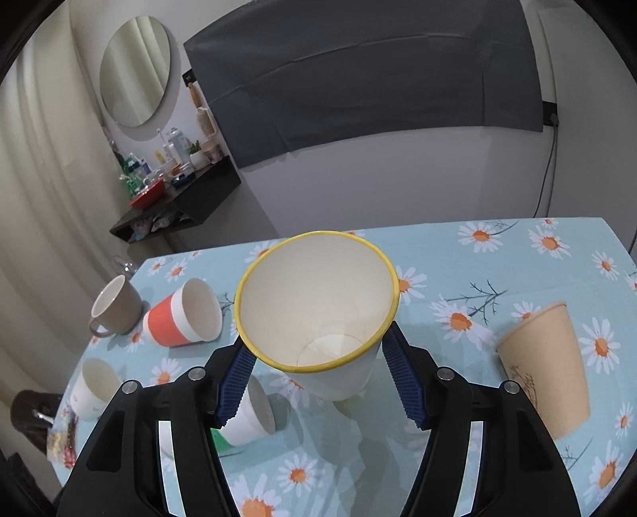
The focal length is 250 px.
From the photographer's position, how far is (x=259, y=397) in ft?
0.557

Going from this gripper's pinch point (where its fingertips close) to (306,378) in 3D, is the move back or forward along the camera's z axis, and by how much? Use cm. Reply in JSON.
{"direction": "back", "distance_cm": 3.6}

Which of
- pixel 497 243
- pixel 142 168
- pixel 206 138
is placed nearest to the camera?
pixel 497 243

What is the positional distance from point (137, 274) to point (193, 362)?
388 mm

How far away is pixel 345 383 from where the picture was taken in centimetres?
11.0

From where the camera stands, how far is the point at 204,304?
0.261m

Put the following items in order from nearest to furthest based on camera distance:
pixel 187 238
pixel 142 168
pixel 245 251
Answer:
pixel 245 251 → pixel 142 168 → pixel 187 238

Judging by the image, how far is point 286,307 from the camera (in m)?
0.134

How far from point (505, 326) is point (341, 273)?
167 millimetres

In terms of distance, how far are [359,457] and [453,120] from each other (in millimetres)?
811

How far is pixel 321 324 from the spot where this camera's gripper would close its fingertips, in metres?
0.027

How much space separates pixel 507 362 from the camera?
12.1 cm

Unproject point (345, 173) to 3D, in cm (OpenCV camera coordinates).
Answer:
(9.6, -31.7, 80.2)

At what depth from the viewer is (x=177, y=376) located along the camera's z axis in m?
0.234

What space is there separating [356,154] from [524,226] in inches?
23.95

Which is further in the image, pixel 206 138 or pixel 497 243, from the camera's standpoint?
pixel 206 138

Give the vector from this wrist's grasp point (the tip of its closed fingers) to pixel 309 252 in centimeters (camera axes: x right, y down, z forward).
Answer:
(-0.6, -4.3, 0.1)

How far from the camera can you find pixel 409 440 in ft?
0.440

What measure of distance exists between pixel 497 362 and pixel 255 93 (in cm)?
89.8

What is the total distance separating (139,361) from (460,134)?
944 mm

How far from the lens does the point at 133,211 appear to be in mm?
883

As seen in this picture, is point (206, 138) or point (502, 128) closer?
point (502, 128)

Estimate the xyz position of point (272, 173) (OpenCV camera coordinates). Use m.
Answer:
(-0.171, -0.349, 0.872)

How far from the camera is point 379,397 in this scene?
168mm

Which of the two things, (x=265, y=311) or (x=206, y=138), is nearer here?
(x=265, y=311)

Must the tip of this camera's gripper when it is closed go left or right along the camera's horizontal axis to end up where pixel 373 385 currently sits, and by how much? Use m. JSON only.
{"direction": "right", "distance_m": 0.043}

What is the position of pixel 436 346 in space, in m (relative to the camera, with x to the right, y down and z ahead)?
(0.101, 0.069, 0.183)
